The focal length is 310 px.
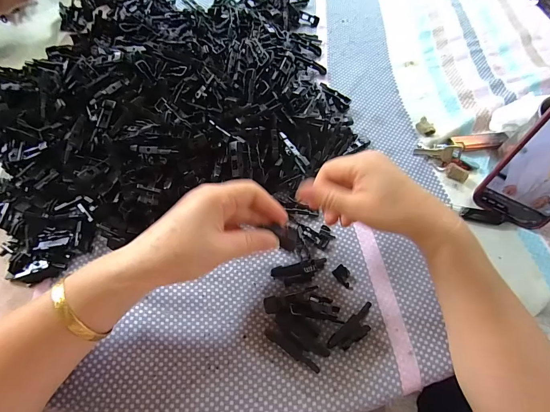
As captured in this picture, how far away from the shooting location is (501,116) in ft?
1.402

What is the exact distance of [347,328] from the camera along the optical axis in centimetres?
27.9

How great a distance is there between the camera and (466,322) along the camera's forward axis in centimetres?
24.6

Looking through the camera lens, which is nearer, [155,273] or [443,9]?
[155,273]

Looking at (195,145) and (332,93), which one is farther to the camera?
(332,93)

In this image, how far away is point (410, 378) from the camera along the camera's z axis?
0.895ft

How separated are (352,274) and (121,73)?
345 millimetres

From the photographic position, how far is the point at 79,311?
212 mm

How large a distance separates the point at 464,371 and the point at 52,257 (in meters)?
0.384

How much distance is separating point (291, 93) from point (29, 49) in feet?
1.352

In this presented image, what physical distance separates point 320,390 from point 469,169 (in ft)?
1.038

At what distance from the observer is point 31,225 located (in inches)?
12.25

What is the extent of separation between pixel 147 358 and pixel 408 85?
1.590ft

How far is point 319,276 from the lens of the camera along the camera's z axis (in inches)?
12.37

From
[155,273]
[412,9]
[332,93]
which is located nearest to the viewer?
[155,273]

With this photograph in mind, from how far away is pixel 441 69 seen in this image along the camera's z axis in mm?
498

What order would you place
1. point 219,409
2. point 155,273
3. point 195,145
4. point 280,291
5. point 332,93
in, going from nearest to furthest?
1. point 155,273
2. point 219,409
3. point 280,291
4. point 195,145
5. point 332,93

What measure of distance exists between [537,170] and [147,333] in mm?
409

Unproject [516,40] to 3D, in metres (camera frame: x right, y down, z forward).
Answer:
(0.425, -0.291, 0.550)

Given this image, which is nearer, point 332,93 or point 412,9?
point 332,93

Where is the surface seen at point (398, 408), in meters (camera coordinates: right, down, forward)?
(0.166, 0.274, 0.422)

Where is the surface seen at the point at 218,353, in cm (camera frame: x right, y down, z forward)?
(-4.9, 13.0, 27.4)

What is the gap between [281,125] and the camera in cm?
36.2
